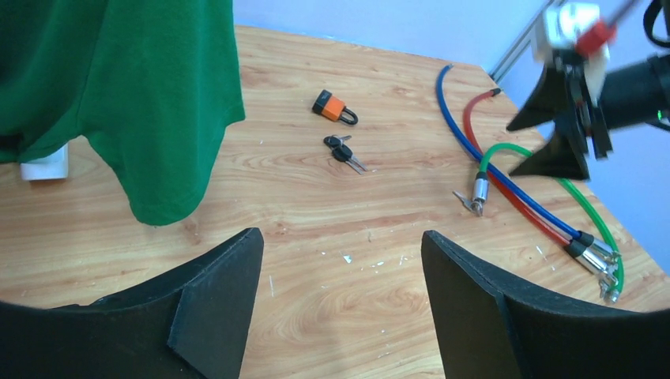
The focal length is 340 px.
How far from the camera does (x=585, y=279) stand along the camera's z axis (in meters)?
0.53

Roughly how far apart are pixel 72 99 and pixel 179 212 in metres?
0.10

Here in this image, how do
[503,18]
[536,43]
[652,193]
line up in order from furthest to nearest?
[503,18] > [652,193] > [536,43]

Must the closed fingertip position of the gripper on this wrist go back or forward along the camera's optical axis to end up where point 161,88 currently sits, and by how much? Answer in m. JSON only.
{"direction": "forward", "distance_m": 0.033}

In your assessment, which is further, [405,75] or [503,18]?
[503,18]

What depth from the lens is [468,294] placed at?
0.302ft

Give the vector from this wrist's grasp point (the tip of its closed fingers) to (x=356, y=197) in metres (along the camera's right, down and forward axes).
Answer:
(0.021, -0.012, 0.305)

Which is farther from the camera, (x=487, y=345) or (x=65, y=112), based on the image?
(x=65, y=112)

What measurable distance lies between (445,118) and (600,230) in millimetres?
354

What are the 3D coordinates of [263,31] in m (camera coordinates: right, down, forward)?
(-0.143, -0.299, 0.627)

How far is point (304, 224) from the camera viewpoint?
39.7 cm

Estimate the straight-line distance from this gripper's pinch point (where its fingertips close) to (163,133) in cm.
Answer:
12.9

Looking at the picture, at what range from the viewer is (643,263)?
2.020ft

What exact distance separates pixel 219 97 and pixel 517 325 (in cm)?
22.9

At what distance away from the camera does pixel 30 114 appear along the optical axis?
0.26m

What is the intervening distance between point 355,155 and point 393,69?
31.2 cm

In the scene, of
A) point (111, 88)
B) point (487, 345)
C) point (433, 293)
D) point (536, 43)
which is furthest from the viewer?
point (536, 43)

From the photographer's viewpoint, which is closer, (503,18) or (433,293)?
(433,293)

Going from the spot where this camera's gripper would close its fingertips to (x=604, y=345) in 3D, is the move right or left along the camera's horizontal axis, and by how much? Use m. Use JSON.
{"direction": "right", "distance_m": 0.038}

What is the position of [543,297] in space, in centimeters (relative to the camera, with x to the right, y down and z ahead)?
(4.6, 2.4, 7.6)

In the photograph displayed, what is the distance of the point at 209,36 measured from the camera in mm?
188

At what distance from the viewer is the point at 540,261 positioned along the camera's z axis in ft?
1.67

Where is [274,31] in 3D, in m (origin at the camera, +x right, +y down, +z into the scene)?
(-0.126, -0.306, 0.642)

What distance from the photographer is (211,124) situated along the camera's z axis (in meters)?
0.24

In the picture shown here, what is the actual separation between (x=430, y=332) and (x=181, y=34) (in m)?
0.35

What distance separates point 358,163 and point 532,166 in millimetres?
221

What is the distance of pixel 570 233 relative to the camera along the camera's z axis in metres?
0.56
